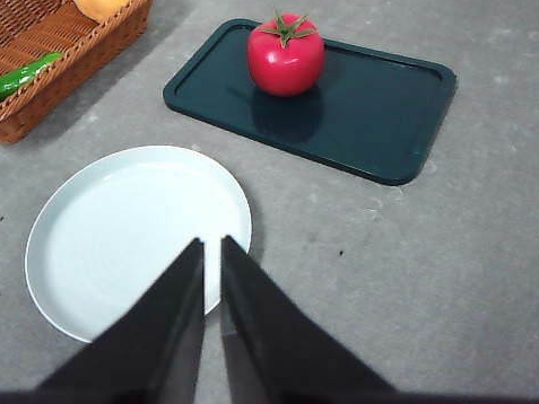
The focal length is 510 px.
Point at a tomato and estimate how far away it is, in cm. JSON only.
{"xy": [286, 54], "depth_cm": 46.6}
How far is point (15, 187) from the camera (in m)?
0.487
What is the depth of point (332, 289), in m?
0.379
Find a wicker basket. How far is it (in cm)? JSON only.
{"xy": [10, 116], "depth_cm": 48.6}
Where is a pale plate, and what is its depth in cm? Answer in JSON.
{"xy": [101, 247], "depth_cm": 42.3}
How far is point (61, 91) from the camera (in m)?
0.543
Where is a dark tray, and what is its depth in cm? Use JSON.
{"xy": [382, 116], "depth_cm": 48.2}
